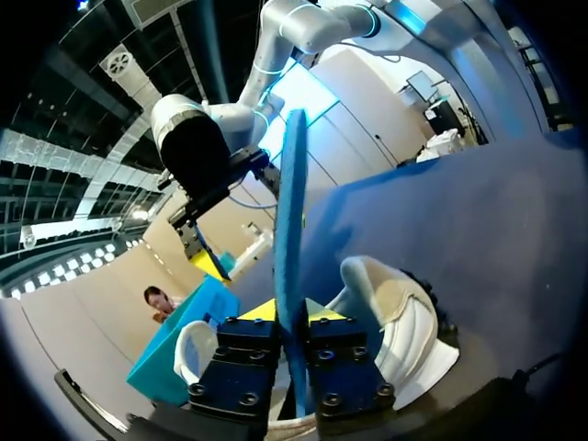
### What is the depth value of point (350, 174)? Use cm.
218 centimeters

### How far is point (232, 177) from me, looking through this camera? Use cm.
20 centimeters

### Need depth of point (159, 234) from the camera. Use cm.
216 centimeters

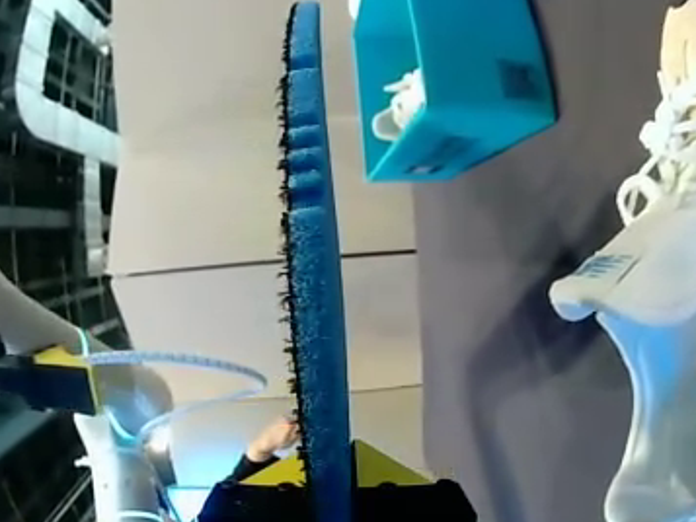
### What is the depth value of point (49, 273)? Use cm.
530 centimeters

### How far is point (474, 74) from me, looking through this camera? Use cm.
34 centimeters

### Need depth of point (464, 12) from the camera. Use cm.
34 centimeters

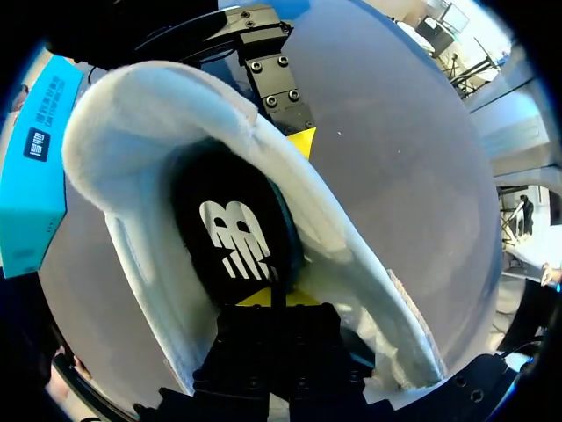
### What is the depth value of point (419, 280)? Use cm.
14 centimeters

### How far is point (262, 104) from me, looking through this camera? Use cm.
8 centimeters

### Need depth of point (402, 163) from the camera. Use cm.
14 centimeters

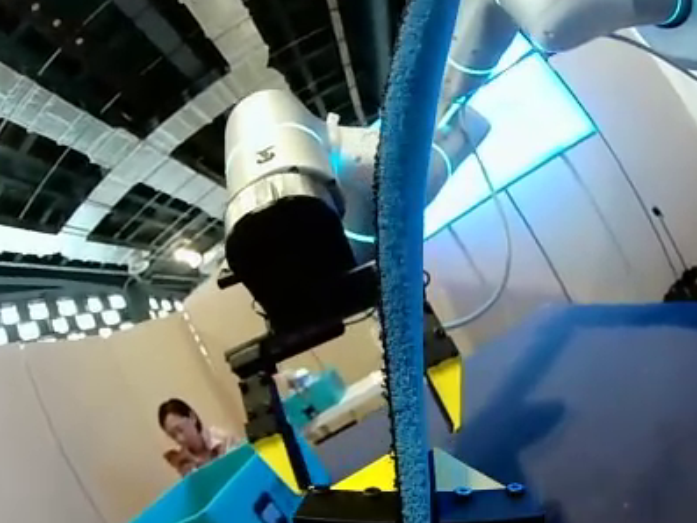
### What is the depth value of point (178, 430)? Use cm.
141 centimeters

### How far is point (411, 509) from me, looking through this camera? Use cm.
6 centimeters

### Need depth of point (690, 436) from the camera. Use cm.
17 centimeters

